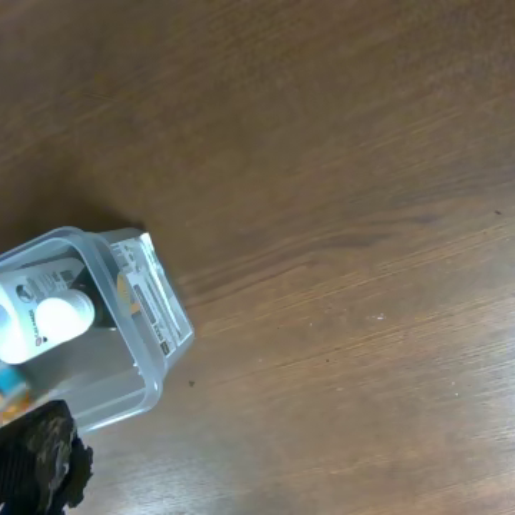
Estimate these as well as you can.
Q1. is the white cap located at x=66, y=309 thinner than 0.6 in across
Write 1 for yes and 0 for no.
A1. 0

